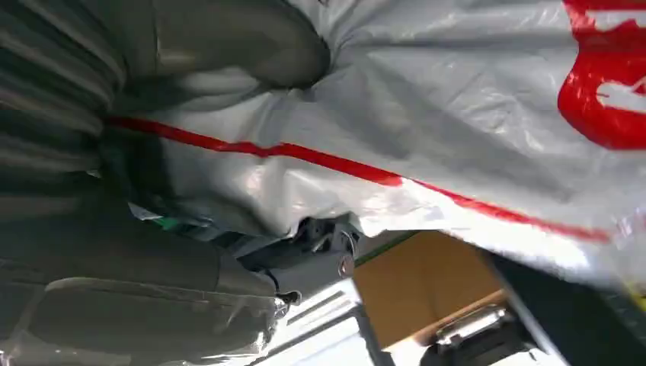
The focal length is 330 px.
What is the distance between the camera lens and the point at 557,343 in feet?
0.865

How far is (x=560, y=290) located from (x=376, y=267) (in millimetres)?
264

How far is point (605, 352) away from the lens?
0.249 meters

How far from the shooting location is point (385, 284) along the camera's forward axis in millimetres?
492

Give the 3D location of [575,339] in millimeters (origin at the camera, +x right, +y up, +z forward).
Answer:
(200, -123, 259)

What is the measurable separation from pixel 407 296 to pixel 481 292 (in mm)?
98

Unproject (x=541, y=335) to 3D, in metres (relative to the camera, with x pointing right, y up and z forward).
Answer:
(0.182, -0.126, 0.273)

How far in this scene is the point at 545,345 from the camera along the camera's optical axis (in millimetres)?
270

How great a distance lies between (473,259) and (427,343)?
6.05 inches

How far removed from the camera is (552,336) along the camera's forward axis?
267mm

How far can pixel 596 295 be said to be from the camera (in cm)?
26.6

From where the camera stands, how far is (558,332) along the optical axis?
26.6 centimetres

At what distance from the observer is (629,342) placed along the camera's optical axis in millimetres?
245

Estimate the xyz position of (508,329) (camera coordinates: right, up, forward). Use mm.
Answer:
(255, -200, 451)

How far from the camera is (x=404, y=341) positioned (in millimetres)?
457
